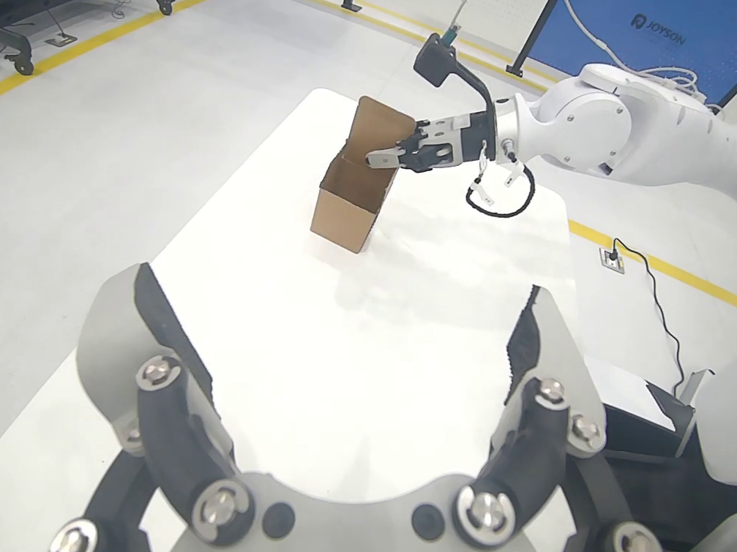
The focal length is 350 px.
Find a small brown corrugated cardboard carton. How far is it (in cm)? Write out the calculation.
Position in the image: (353, 178)
Edges: (330, 240), (390, 107)
Size in the image = √((390 − 330)² + (240 − 107)²) = 146 px
Physical size ≈ 19.1 cm
Depth = focal length × physical size / size in the image = 350 × 19.1 / 146 = 45.8 cm
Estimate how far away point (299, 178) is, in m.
0.569
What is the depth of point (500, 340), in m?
0.490
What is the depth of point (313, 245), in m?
0.499
